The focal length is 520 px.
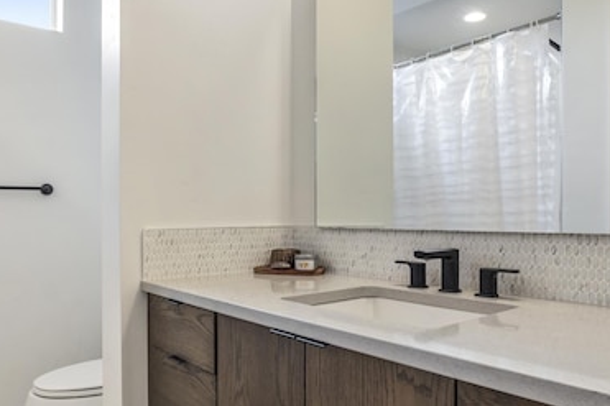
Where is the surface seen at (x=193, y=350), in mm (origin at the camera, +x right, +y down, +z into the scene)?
(-288, 382, 1325)

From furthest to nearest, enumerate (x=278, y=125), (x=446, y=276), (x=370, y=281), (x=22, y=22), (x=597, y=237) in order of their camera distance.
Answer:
(x=22, y=22) > (x=278, y=125) > (x=370, y=281) > (x=446, y=276) > (x=597, y=237)

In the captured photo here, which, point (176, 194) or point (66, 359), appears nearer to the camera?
point (176, 194)

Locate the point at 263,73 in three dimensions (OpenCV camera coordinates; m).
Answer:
(-0.15, -0.47, 1.86)

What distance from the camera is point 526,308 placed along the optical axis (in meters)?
1.11

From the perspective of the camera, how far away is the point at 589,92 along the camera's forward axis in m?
1.14

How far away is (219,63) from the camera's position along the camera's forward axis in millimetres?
1752

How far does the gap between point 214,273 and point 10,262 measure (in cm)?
122

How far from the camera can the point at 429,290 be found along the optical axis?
1372mm

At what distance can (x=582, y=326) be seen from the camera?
0.91 metres

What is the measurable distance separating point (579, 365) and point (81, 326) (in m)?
2.39

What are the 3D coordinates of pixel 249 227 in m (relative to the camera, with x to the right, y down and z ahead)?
(-0.20, 0.09, 1.81)

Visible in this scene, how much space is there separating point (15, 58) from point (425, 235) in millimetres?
2032

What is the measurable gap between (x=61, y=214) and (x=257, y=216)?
1.18m

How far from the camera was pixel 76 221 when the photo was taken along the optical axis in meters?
2.52

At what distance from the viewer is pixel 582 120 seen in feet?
3.80

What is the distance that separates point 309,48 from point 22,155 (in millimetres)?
1457

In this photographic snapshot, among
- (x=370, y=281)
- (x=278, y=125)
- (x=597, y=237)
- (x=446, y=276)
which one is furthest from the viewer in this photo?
(x=278, y=125)

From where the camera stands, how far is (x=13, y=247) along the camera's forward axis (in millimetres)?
2349

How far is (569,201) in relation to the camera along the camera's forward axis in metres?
1.18

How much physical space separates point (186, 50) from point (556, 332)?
135 centimetres

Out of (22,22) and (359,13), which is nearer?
(359,13)

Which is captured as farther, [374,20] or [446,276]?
[374,20]
